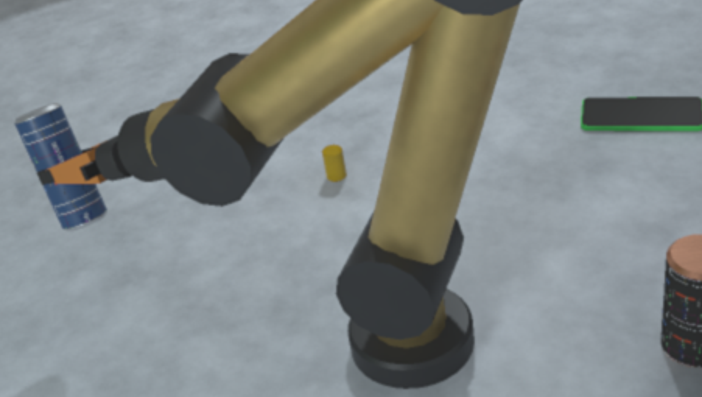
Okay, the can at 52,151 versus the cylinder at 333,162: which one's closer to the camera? The can.
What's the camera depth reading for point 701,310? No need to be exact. Around 94 cm.
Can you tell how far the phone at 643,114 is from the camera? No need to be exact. Around 135 cm.
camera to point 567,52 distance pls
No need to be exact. Around 152 cm.
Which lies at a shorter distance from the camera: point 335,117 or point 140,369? Point 140,369.
